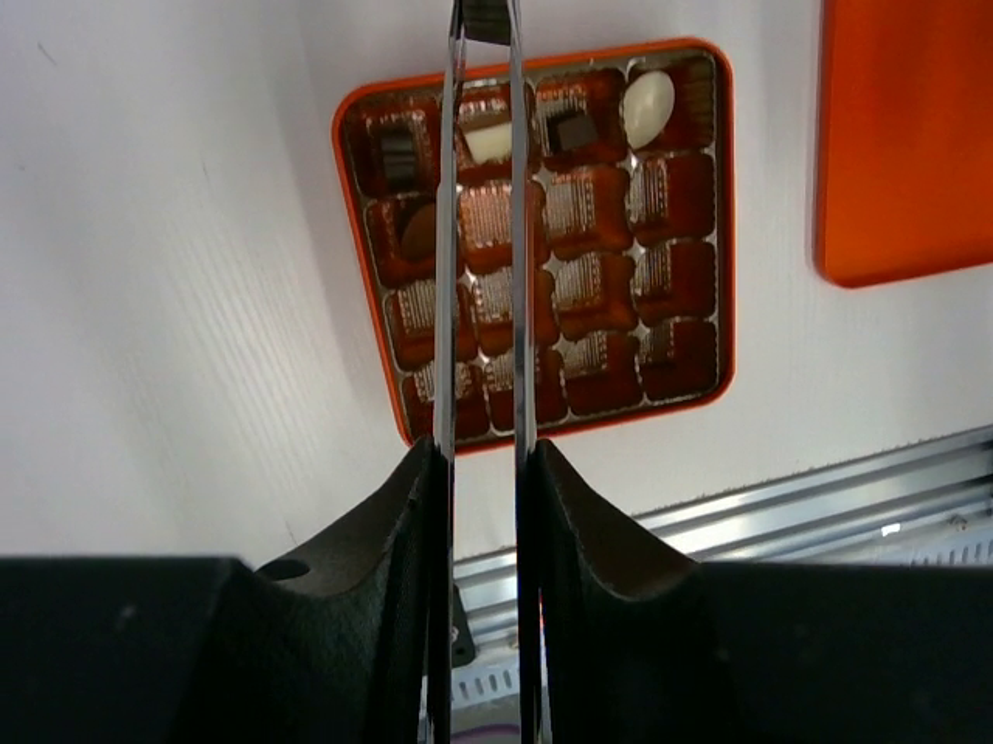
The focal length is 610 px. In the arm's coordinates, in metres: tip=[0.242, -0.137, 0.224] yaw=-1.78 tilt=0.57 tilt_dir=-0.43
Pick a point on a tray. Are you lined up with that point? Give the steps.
Tray: at (632, 225)
Where the gripper would land: (436, 290)
Gap right in the picture ≈ 0.096 m
Gap up in the picture ≈ 0.039 m
Picture right, in the arm's axes = (cos(yaw), sin(yaw)) = (cos(-1.78), sin(-1.78)) = (-0.208, -0.978)
Picture up, in the arm's axes = (-sin(yaw), cos(yaw)) = (0.978, -0.208)
Move = gap right × picture right + gap up × picture up = 0.096 × (-0.208, -0.978) + 0.039 × (0.978, -0.208) = (0.018, -0.102) m
New position = tip + move = (0.242, -0.137) + (0.018, -0.102) = (0.260, -0.239) m
Distance to move = √(0.018² + (-0.102)²) = 0.104 m
Lined up (within 0.02 m)? 0.104 ≥ 0.02, so no
